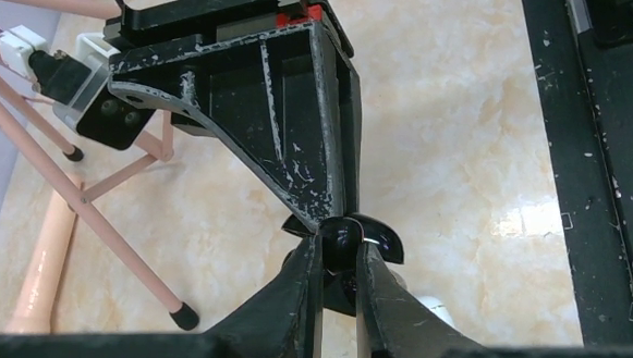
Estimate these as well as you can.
Operator: What's the z-distance of the spot at (167, 130) from the camera? Use a full sentence.
Robot: Seen from the camera, the spot at (167, 130) lies at a depth of 51.2cm.
Operator: What distance separates the spot at (603, 197) from the camera? Use a full sentence.
Robot: The z-distance from the camera to the spot at (603, 197) is 34.5cm.
Operator: At what distance from the camera does the spot at (208, 32) appear? Use a full sentence.
Robot: The spot at (208, 32) has a depth from the camera of 20.8cm.
